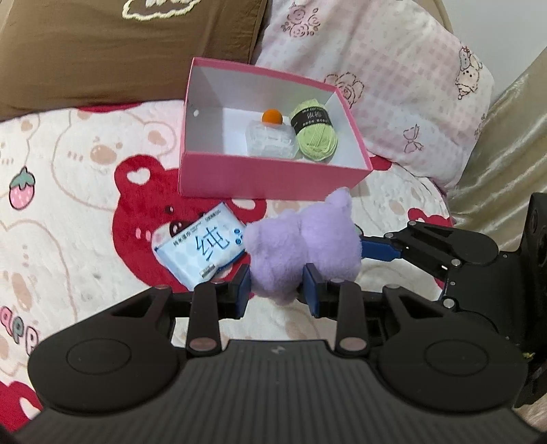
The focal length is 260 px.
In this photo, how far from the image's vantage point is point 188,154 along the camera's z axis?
27.0 centimetres

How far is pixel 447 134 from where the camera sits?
0.53 meters

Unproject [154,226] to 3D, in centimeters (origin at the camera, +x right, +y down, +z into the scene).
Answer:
(-16.7, 2.2, 32.2)

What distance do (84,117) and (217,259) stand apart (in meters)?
0.35

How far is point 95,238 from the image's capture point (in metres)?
0.28

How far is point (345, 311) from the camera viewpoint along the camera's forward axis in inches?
3.08

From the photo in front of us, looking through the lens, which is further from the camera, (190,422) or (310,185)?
(310,185)

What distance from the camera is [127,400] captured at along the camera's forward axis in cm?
3.7

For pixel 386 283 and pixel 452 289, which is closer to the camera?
pixel 452 289

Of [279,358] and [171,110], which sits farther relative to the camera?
[171,110]

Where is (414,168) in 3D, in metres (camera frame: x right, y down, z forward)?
(0.354, -0.109, 0.583)

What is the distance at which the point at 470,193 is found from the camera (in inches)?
31.43

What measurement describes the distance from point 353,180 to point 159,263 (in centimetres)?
31.4

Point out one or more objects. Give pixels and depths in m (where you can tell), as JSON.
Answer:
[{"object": "blue-and-white tissue pack", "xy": [202, 248], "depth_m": 0.319}, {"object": "green yarn ball", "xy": [316, 135], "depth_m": 0.432}, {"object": "open pink box", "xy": [267, 179], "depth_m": 0.352}, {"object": "small orange ball", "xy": [272, 117], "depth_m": 0.448}, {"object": "pink patterned pillow", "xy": [393, 85], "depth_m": 0.465}, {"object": "clear plastic container", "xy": [270, 138]}]

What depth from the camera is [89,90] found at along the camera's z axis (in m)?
0.33

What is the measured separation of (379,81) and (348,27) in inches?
5.56

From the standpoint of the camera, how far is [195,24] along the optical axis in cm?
33.0

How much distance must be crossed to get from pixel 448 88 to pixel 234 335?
663mm
